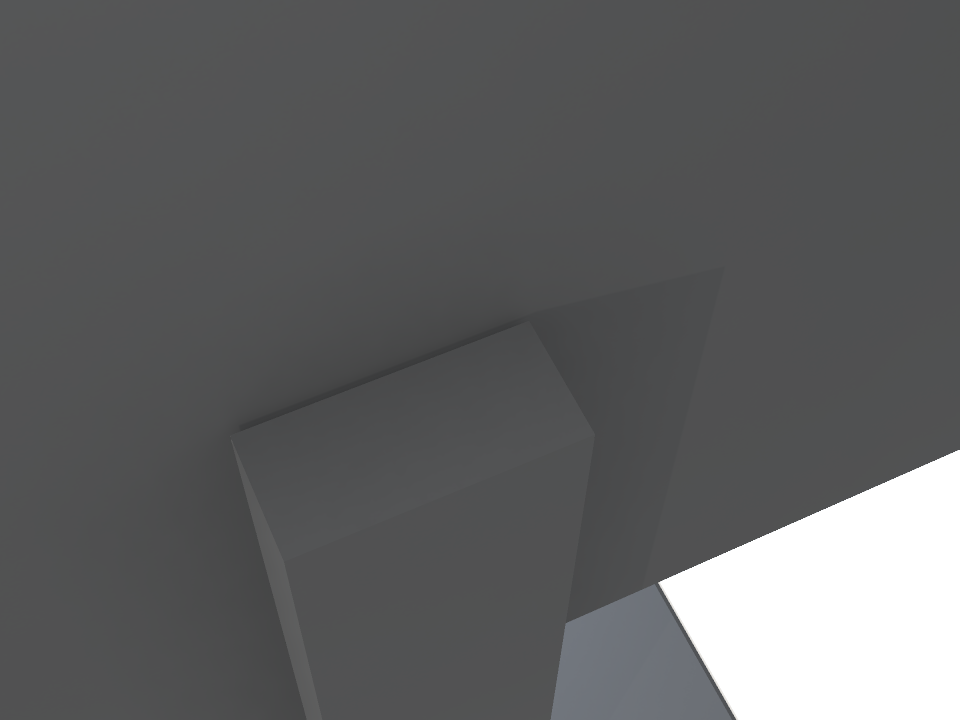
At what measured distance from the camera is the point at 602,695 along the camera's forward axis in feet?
1.64

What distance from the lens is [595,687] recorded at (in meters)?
0.50

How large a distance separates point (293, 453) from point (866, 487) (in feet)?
0.74

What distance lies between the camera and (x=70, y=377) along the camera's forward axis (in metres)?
0.21

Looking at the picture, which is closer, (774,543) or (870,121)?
(870,121)

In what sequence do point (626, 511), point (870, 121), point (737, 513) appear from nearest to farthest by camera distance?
point (870, 121) → point (626, 511) → point (737, 513)

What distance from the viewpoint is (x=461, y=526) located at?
24.9 cm

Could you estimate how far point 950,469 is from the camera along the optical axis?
558mm

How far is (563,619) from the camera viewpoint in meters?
0.31

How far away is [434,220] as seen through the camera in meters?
0.22

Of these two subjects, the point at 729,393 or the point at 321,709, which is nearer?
the point at 321,709

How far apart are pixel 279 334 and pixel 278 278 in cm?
1.4

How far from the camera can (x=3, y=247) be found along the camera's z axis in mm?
186

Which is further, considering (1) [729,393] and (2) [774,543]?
(2) [774,543]

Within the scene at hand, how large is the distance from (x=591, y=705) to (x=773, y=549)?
0.10 meters

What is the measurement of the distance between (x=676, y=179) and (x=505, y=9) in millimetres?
61

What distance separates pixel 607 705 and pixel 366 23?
1.170 feet

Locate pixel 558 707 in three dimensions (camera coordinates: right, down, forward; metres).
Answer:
(0.027, 0.118, 0.496)

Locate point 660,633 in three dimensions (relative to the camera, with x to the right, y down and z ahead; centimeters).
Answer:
(6.3, 9.5, 51.1)

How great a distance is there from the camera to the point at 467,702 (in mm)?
325

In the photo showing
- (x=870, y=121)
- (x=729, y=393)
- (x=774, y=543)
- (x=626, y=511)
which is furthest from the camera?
(x=774, y=543)

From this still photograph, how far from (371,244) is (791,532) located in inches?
14.12

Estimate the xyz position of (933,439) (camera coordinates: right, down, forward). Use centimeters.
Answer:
(12.6, 2.2, 40.7)
